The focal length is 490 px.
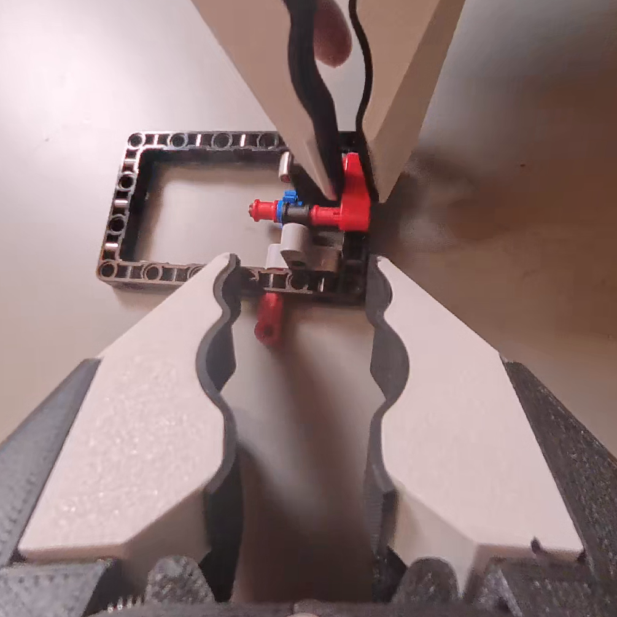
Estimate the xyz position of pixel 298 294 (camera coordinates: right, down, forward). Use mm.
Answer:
(-3, -5, 152)

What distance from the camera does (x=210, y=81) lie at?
0.624 feet

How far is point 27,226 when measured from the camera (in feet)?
0.596

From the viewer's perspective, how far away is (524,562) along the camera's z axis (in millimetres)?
63

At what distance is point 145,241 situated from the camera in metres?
0.173

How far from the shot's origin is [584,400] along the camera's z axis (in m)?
0.137

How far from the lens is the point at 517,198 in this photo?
0.519 ft

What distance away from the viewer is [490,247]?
0.155 metres

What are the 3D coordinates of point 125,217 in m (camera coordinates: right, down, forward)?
(-0.063, -0.032, 0.169)

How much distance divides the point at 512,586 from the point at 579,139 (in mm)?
150

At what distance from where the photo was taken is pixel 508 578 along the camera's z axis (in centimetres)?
6.0

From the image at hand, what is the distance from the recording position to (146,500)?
0.068 meters

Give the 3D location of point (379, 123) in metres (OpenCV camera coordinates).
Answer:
(0.016, -0.043, 0.114)
